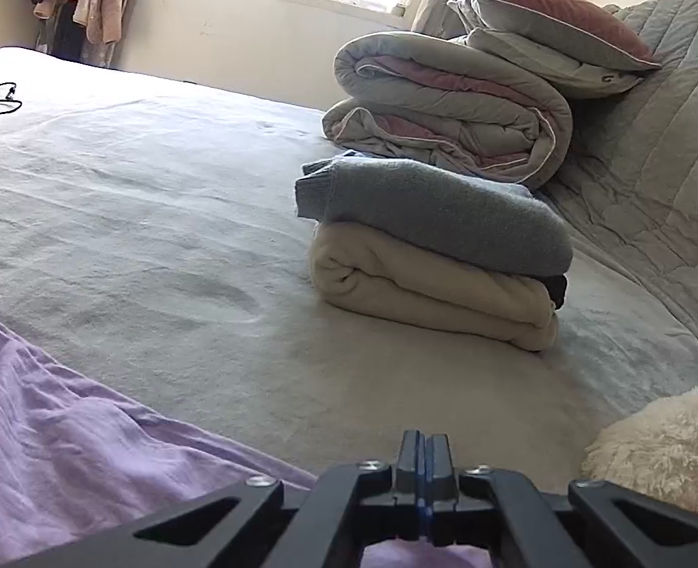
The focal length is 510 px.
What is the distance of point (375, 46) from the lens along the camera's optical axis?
0.962 m

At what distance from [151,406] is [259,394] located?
5.8cm

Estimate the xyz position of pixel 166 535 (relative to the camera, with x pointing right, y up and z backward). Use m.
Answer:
(-0.030, -0.038, -0.070)

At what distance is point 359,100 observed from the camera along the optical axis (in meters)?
1.021

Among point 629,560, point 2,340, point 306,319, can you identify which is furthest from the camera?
point 306,319

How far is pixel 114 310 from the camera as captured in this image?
0.293 m

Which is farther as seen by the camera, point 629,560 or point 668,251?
point 668,251

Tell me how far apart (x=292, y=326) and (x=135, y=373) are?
0.379 feet

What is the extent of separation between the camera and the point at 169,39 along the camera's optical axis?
2403mm

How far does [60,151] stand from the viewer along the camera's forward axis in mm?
572

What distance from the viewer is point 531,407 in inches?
11.81

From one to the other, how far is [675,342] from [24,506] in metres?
0.514

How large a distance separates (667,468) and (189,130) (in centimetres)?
83.2

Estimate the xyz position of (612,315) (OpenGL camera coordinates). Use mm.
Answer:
(258, -29, -456)

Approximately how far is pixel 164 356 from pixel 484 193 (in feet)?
0.761

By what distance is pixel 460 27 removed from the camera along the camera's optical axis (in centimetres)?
218.3

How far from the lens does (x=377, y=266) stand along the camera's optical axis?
36.5 cm

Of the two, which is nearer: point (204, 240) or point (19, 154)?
point (204, 240)

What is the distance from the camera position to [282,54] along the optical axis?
241.5 centimetres

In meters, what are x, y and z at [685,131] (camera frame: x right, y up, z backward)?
(0.537, 0.264, -0.679)

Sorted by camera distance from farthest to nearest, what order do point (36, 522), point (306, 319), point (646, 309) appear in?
point (646, 309), point (306, 319), point (36, 522)

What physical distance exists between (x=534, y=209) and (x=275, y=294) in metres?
0.195

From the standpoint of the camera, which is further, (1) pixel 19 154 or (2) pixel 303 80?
(2) pixel 303 80
